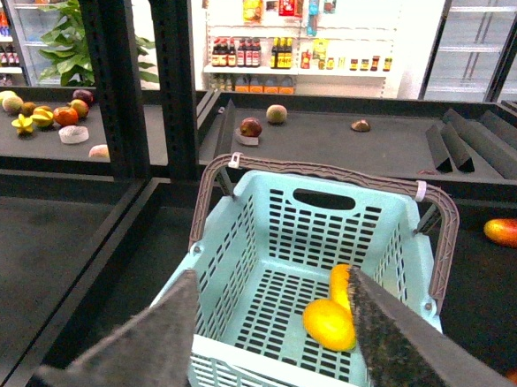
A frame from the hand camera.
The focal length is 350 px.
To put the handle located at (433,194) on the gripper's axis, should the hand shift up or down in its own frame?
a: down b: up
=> a
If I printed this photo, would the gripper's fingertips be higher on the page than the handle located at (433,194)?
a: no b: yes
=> a
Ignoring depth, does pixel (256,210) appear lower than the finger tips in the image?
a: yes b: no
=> b
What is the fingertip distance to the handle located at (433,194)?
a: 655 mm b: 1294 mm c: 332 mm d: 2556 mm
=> c
